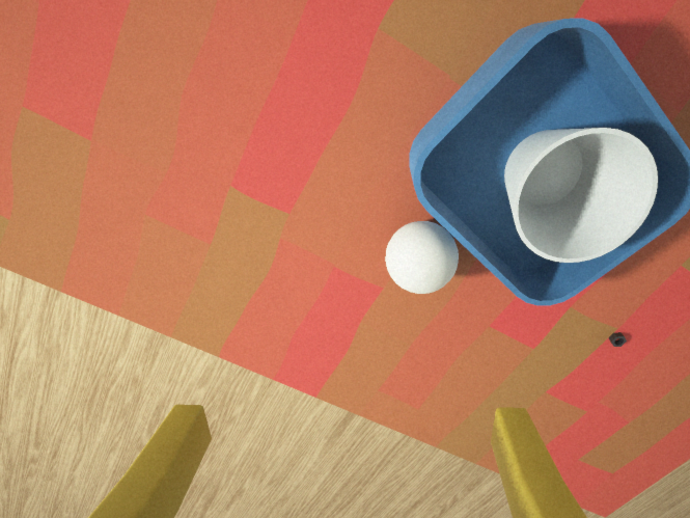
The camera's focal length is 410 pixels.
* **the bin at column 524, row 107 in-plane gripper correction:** 116 mm right / 68 mm up
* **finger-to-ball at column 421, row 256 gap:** 205 mm
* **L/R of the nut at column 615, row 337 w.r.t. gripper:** right
